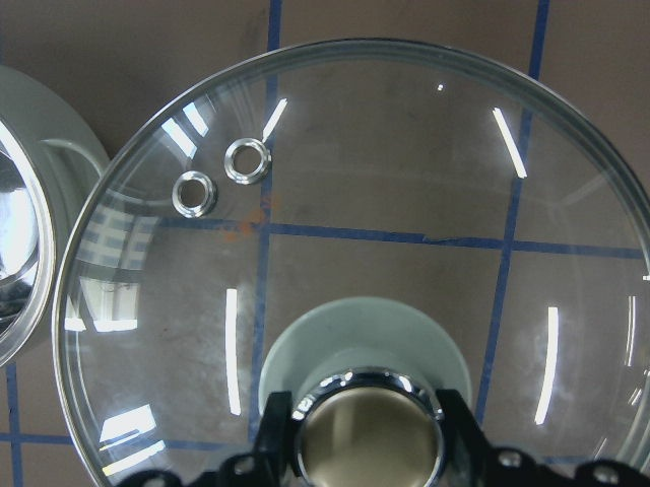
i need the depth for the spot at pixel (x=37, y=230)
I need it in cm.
40.2 centimeters
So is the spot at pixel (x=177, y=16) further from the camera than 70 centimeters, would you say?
No
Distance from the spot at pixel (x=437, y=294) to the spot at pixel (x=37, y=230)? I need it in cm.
36.7 centimeters
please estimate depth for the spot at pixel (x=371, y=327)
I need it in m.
0.158 meters
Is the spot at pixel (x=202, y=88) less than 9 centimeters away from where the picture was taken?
No
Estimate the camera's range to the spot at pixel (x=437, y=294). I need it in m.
0.461 meters
